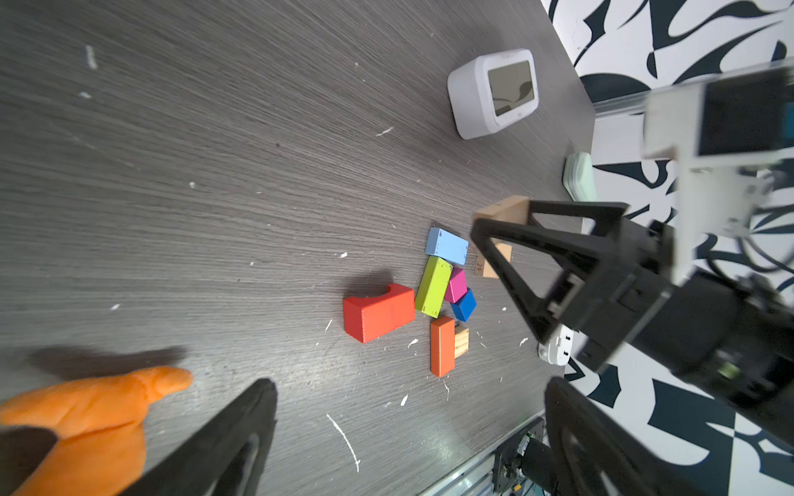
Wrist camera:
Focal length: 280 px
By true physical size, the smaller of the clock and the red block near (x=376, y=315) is the red block.
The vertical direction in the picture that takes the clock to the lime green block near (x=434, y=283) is down.
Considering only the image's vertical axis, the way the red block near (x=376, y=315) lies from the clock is down.
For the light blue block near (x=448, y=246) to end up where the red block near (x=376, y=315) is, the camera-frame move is 2.9 inches to the left, 2.0 inches down and 3.3 inches back.
